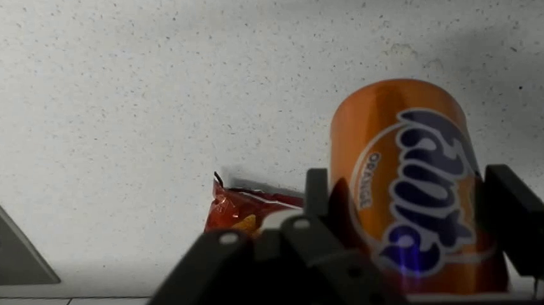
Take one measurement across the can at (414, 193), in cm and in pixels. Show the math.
Actual size: about 4.6 cm
Endpoints: (340, 213), (480, 176)
Apparent size = sqrt((480 - 340)^2 + (213 - 176)^2) = 145 px
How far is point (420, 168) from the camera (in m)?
0.14
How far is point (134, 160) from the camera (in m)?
0.50
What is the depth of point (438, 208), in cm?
12.7
